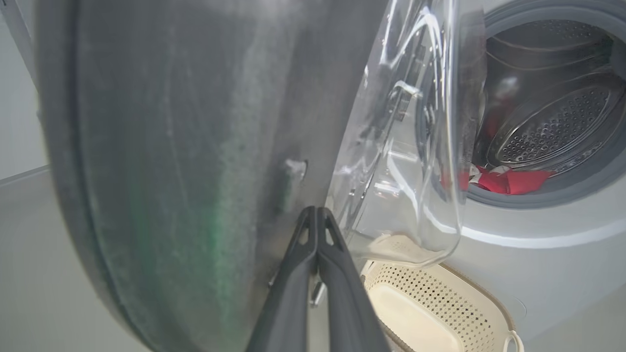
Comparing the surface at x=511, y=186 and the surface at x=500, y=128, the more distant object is the surface at x=500, y=128.
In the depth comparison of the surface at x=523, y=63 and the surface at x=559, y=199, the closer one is the surface at x=559, y=199.
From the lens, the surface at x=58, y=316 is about 41.5 centimetres away.
